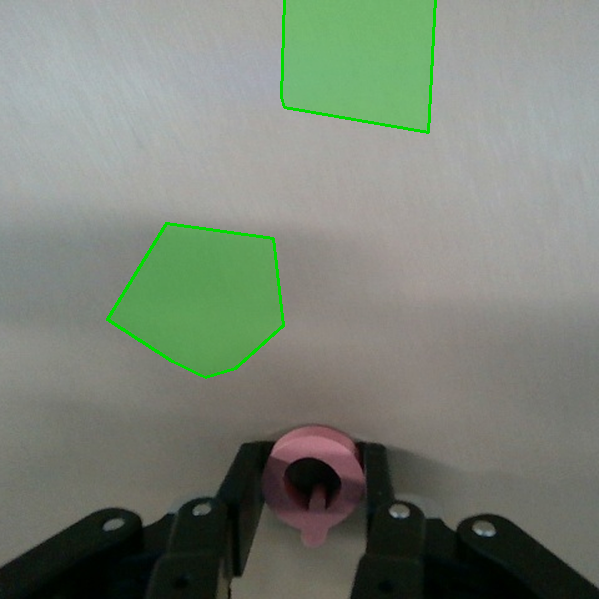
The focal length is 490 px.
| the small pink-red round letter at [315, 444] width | 3.2 cm |
